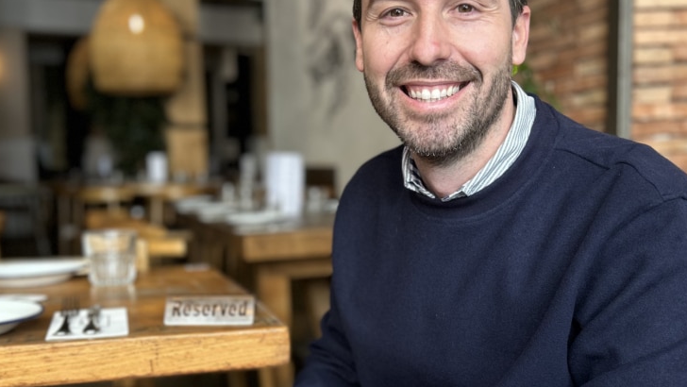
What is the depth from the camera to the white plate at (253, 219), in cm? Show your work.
Opposite edges: (226, 220), (287, 215)
True span parallel to the image plane ≈ 24.2 cm
Span in pixels = √((287 - 226)² + (220 - 215)²) = 61 px
Focal length ≈ 840 px
Distance from the camera = focal length · true span / span in pixels = 840 · 24.2 / 61 = 333.2 cm
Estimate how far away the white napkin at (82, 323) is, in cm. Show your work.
Opposite edges: (48, 329), (128, 324)
True span parallel to the image plane ≈ 13.3 cm
Span in pixels = √((128 - 48)² + (329 - 324)²) = 80 px
Distance from the camera = focal length · true span / span in pixels = 840 · 13.3 / 80 = 139.7 cm
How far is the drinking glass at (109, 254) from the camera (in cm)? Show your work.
Opposite edges: (109, 229), (109, 286)
True span parallel to the image plane ≈ 12.7 cm
Span in pixels = 286 - 229 = 57 px
Distance from the camera = focal length · true span / span in pixels = 840 · 12.7 / 57 = 187.2 cm
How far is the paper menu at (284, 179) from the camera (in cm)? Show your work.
Opposite edges: (287, 151), (285, 215)
True span parallel to the image plane ≈ 27.0 cm
Span in pixels = √((287 - 285)² + (215 - 151)²) = 64 px
Distance from the camera = focal length · true span / span in pixels = 840 · 27.0 / 64 = 354.4 cm
